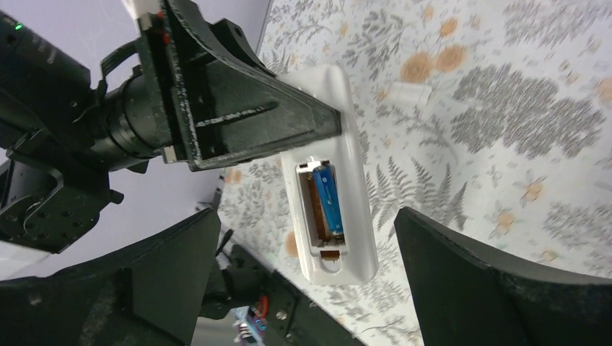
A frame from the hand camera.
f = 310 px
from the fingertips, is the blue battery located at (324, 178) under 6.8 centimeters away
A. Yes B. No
A
